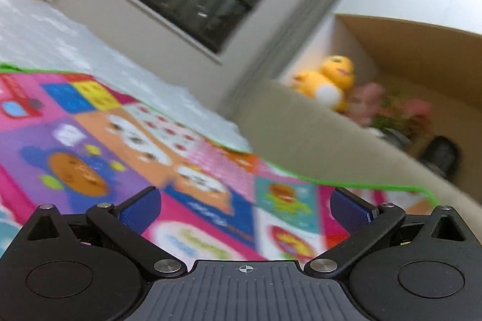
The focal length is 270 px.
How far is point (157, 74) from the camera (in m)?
1.999
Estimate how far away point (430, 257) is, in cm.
5.4
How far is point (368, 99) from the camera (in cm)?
133.4
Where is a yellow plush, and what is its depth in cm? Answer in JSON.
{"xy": [327, 85], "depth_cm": 132.1}
